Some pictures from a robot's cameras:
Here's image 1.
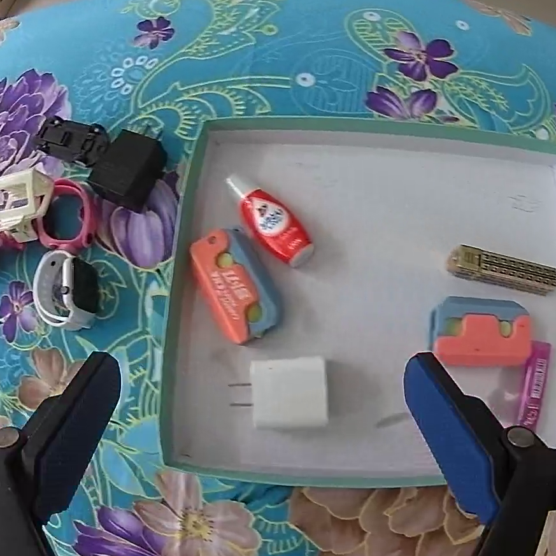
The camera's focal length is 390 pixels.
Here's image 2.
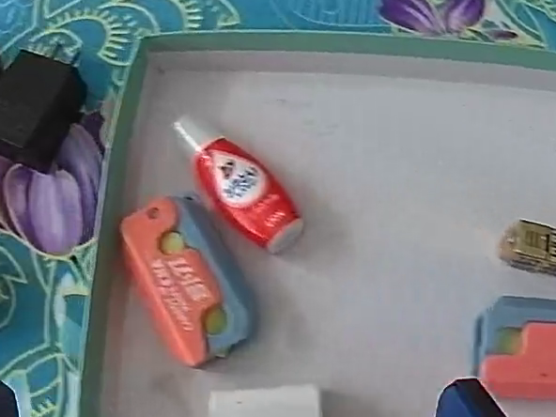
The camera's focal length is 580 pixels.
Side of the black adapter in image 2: left.
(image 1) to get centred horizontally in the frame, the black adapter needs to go right.
